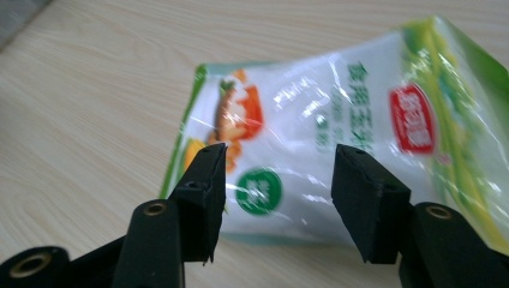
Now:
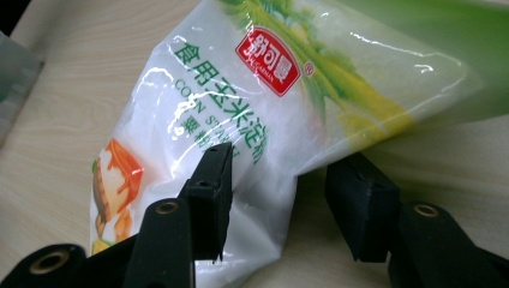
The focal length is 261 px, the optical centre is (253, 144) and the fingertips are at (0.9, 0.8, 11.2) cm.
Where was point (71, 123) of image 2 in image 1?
[107, 48]
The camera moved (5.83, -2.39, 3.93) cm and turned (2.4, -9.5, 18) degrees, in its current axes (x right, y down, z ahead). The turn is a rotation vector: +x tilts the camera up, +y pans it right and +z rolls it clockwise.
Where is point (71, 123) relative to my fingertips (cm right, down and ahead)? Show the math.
In image 1: (107, 48)
Lens distortion: small
Without the rotation = (107, 48) rotated by (-2.4, 9.5, -18) degrees = (142, 106)
Shift in x = 142 − 71 = 71 px
Pixels from centre = 142 − 253 = -111 px
Depth = (focal length × move right − pixels from centre × move ahead) / shift = (261 × 5.83 − (-111) × 3.93) / 71 = (1521.63 − (-436.23)) / 71 = 1957.86 / 71 = 27.6 cm
Right of the camera ≈ -19.4 cm
Down from the camera ≈ -2.3 cm
Offset = (right, down, depth) − fingertips = (-19.4, -2.3, 27.6) − (0.9, 0.8, 11.2) = (-20.3, -3.1, 16.4) cm
Between the fingers? no
